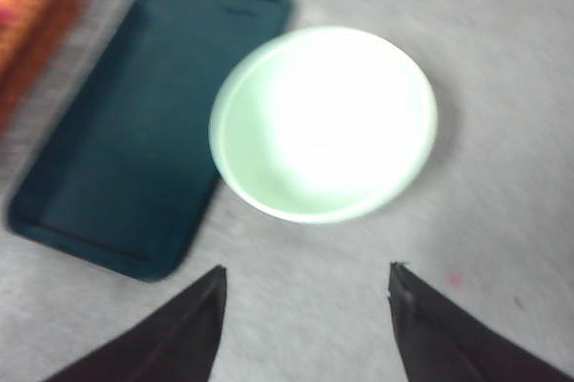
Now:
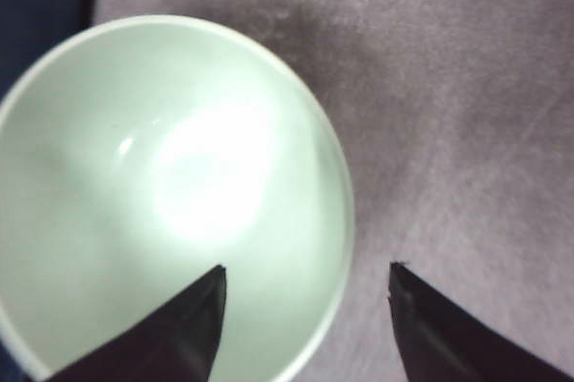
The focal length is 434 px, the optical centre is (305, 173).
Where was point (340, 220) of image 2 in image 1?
[421, 127]
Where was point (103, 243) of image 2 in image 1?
[259, 166]
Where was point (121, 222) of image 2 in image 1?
[269, 160]
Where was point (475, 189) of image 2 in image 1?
[499, 154]
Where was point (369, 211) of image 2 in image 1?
[431, 163]
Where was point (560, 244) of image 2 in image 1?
[555, 189]
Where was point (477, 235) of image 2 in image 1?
[501, 181]
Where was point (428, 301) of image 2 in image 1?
on the gripper
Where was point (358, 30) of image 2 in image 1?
[431, 68]
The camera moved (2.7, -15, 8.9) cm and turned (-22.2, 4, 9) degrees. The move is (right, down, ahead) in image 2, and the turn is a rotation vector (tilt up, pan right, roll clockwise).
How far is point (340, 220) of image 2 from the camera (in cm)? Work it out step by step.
Same point in image 1: (421, 127)
Lens distortion: small
Corrected for the turn = (421, 127) rotated by (22.2, -4, -9) degrees = (378, -76)
Shift in y = -76 − 220 = -296 px
Pixels from centre = -76 − 173 = -249 px
Depth = (focal length × move down − pixels from centre × move ahead) ÷ shift = (434 × (-15) − (-249) × 8.9) ÷ (-296) = (-6510 − (-2216.1)) ÷ (-296) = -4293.9 ÷ (-296) = 14.5 cm
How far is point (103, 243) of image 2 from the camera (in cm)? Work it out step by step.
Same point in image 1: (259, 166)
Lens distortion: small
Corrected for the turn = (259, 166) rotated by (22.2, -4, -9) degrees = (208, -2)
Shift in y = -2 − 243 = -245 px
Pixels from centre = -2 − 173 = -175 px
Depth = (focal length × move down − pixels from centre × move ahead) ÷ shift = (434 × (-15) − (-175) × 8.9) ÷ (-245) = (-6510 − (-1557.5)) ÷ (-245) = -4952.5 ÷ (-245) = 20.2 cm
